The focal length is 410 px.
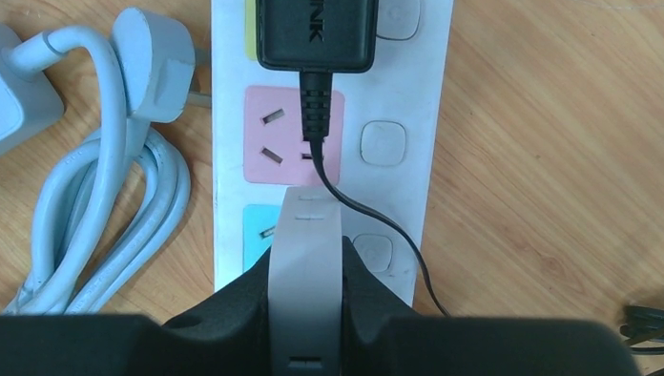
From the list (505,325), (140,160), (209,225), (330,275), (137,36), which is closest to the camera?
(505,325)

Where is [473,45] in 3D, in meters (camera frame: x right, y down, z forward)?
(0.056, -0.056, 0.162)

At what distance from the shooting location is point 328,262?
9.4 centimetres

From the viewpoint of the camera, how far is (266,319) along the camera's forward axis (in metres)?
0.085

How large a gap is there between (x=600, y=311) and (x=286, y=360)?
0.175m

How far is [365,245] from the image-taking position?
0.153 m

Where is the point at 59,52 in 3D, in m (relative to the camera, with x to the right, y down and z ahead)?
(-0.098, -0.049, 0.146)

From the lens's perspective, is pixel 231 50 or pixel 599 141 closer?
pixel 231 50

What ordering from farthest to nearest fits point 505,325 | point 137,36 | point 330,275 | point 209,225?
1. point 209,225
2. point 137,36
3. point 330,275
4. point 505,325

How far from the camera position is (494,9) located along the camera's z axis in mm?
158

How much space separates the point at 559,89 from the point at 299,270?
5.42 inches

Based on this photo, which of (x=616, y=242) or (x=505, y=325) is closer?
(x=505, y=325)

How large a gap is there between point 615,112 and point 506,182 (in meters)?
0.052

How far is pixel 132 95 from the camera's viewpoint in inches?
5.18

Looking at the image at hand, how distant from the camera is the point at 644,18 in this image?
15.9cm

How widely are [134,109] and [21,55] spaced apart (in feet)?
0.176

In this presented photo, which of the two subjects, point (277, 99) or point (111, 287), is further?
point (111, 287)

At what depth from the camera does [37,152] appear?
17.4cm

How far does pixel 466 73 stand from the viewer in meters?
0.165

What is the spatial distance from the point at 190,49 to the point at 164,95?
0.017 metres

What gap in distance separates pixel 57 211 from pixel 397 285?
130mm

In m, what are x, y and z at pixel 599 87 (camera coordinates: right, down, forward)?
(0.109, -0.041, 0.166)

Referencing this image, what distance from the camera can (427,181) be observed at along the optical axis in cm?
14.8
